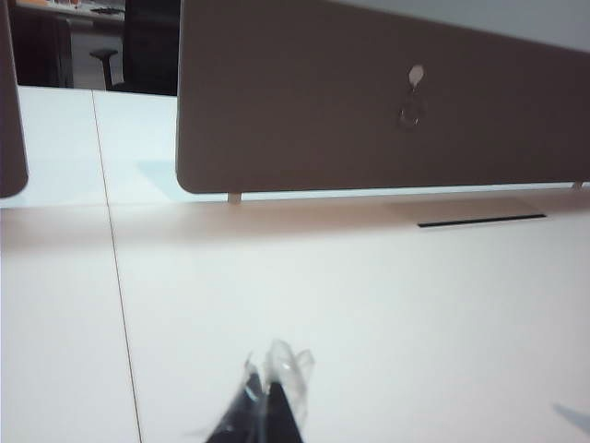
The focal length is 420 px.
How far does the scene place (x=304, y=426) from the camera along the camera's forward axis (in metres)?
0.374

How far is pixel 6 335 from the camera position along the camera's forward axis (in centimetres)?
40.7

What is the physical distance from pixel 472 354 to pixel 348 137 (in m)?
0.421

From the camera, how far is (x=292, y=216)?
0.730m

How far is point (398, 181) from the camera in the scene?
863mm

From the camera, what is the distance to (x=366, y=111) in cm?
74.6

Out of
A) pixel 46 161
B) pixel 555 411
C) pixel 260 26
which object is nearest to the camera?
pixel 555 411

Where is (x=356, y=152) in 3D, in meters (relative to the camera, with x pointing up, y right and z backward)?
(0.130, 0.100, -0.781)

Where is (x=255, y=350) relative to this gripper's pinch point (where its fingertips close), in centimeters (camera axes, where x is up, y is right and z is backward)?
(-9.7, -4.1, -34.9)

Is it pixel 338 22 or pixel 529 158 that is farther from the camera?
pixel 529 158

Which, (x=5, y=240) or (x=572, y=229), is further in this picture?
(x=572, y=229)

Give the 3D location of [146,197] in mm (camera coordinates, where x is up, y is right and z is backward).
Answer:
(43, -262, -702)

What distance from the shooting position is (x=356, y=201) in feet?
2.733

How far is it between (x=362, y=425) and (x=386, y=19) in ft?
1.951

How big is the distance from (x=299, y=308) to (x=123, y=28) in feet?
8.326

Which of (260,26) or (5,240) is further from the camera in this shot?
(260,26)

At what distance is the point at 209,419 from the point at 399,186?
629 millimetres

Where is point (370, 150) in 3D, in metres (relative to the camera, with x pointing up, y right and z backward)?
(0.136, 0.128, -0.793)

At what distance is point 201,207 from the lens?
0.705m

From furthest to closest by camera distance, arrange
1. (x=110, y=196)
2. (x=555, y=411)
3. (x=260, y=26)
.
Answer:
1. (x=110, y=196)
2. (x=260, y=26)
3. (x=555, y=411)

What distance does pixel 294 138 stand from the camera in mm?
711

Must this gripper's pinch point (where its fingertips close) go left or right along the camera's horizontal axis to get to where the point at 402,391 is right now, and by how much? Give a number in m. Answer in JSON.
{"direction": "right", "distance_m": 0.111}

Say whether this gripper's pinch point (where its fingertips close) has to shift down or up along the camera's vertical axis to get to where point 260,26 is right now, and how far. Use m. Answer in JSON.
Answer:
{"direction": "up", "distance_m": 0.317}

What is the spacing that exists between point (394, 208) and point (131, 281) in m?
0.519

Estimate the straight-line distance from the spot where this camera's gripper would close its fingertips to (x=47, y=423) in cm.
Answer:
33.5

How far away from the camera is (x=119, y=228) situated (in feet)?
1.987

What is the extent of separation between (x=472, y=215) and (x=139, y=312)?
2.223ft
